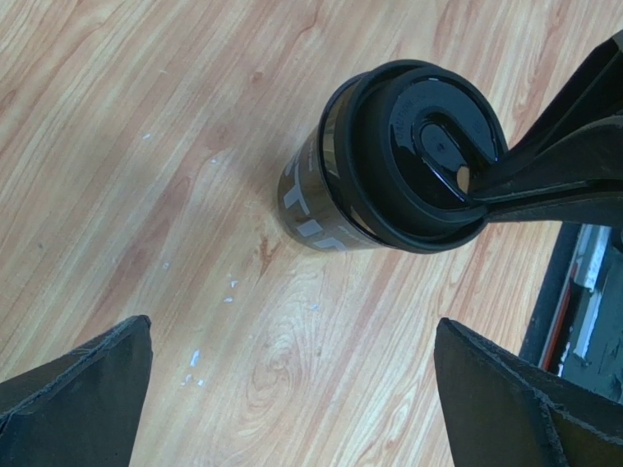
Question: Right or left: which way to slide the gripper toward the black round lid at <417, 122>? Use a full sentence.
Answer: Measured against the claw, the black round lid at <417, 122> lies right.

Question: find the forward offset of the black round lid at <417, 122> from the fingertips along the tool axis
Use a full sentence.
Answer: For the fingertips to be even with the black round lid at <417, 122>, the arm must advance 114 mm.

